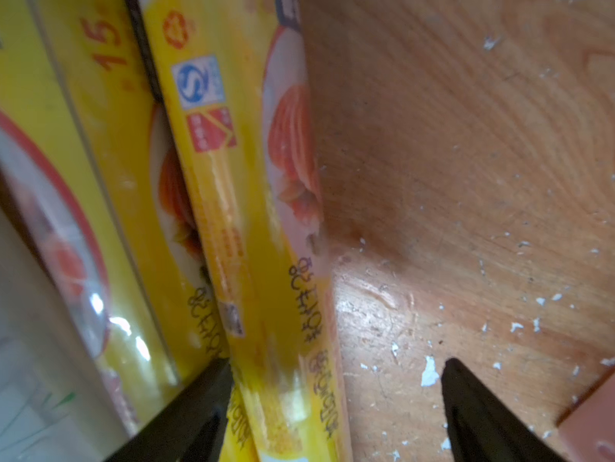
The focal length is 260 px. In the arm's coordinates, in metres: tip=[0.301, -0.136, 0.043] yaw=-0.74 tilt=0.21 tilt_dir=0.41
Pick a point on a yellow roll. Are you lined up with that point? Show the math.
Yellow roll: pixel (263, 280)
Spot straight below the gripper: (332, 370)
Error right in the image ~ -0.021 m
Error up in the image ~ 0.039 m
Image right, in the arm's axes = (cos(yaw), sin(yaw)) = (cos(-0.74), sin(-0.74)) = (0.738, -0.674)
Image up, in the arm's axes = (-sin(yaw), cos(yaw)) = (0.674, 0.738)
Move = error right * image right + error up * image up = -0.021 * (0.738, -0.674) + 0.039 * (0.674, 0.738) = (0.011, 0.043) m
New position = tip + move = (0.301, -0.136) + (0.011, 0.043) = (0.312, -0.093) m
Distance to move = sqrt(0.011**2 + 0.043**2) = 0.044 m
Lined up (within 0.02 m)? 0.044 >= 0.02, so no
